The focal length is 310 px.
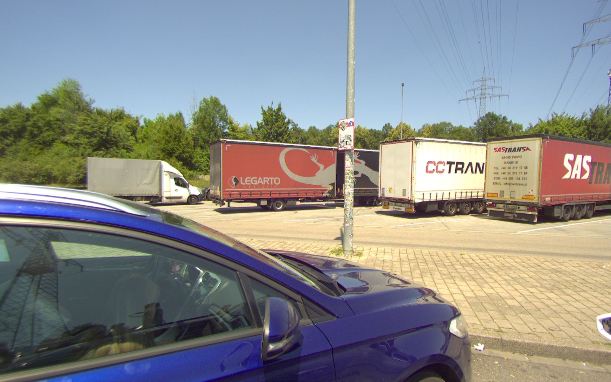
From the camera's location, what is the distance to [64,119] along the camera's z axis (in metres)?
43.6

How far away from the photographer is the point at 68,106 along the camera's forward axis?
1592 inches

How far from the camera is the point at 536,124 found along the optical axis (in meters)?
38.1

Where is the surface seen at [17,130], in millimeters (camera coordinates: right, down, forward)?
(-34951, -7235, 37778)

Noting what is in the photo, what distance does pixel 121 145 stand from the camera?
125 feet

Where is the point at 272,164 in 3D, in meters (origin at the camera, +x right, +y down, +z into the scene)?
(-2.14, -1.65, 18.83)

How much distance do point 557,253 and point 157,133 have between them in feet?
130

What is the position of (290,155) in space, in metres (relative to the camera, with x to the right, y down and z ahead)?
(-1.09, -2.24, 19.44)

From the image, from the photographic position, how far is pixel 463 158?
17.8 metres

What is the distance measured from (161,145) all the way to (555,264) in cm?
3855

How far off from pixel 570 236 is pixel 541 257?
20.2 ft

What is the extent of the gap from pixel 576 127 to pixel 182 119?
5017cm

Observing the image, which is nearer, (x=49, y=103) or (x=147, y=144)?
(x=147, y=144)

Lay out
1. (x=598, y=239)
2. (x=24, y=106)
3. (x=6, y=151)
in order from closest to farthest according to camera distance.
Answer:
(x=598, y=239) < (x=6, y=151) < (x=24, y=106)

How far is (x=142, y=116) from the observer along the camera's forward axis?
44.1 metres

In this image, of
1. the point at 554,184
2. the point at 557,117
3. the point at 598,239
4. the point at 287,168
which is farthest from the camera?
the point at 557,117

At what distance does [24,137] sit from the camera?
37.9 metres

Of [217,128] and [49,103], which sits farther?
[49,103]

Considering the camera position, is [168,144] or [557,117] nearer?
[168,144]

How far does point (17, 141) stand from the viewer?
36461 mm

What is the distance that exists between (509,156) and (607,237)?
5640 millimetres

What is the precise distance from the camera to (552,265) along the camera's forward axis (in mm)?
5810

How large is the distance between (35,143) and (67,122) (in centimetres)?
555
